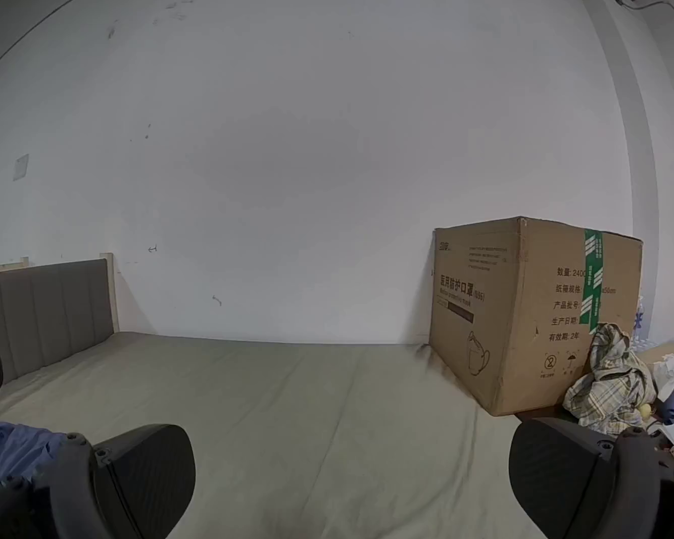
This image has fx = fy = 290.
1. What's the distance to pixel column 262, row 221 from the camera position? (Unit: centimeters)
The range from the camera to pixel column 262, row 221 is 115.9 cm.
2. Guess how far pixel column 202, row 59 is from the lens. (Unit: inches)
From where the picture was taken, pixel column 202, row 59 is about 42.9 in away.
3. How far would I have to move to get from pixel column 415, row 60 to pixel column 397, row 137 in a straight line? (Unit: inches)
distance from pixel column 415, row 60 to pixel column 397, row 137 is roughly 17.1 in
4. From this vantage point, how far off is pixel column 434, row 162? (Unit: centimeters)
From the viewpoint of this photo, pixel column 434, row 162 is 113.5 cm away.
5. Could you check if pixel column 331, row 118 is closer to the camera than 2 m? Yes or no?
yes
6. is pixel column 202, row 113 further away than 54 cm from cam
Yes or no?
yes
